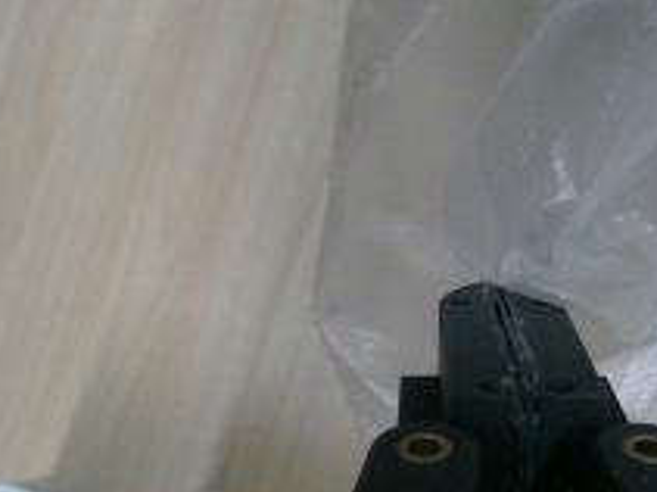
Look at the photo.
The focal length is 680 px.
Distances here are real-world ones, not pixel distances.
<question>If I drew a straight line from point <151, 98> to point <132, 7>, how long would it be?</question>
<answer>They're about 0.039 m apart.</answer>
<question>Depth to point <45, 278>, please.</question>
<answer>Estimated at 0.284 m.</answer>
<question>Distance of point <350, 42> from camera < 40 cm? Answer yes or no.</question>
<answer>yes</answer>
